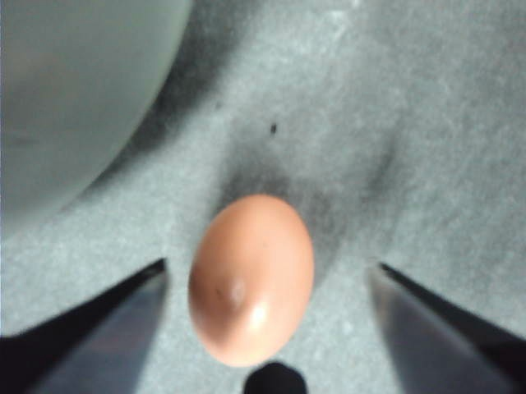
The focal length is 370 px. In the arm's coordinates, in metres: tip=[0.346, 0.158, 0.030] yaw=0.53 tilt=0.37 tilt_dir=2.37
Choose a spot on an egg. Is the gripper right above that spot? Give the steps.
Egg: at (252, 267)
Spot straight below the gripper: (269, 267)
Error right in the image ≈ -0.004 m
Error up in the image ≈ 0.003 m
Image right, in the arm's axes = (cos(yaw), sin(yaw)) = (cos(0.53), sin(0.53)) = (0.863, 0.506)
Image up, in the arm's axes = (-sin(yaw), cos(yaw)) = (-0.506, 0.863)
Move = error right × image right + error up × image up = -0.004 × (0.863, 0.506) + 0.003 × (-0.506, 0.863) = (-0.005, 0.001) m
Goal = tip + move = (0.346, 0.158) + (-0.005, 0.001) = (0.341, 0.159) m
Length of the move = √((-0.005)² + 0.001²) = 0.005 m
Lined up (within 0.02 m)? 0.005 < 0.02, so yes
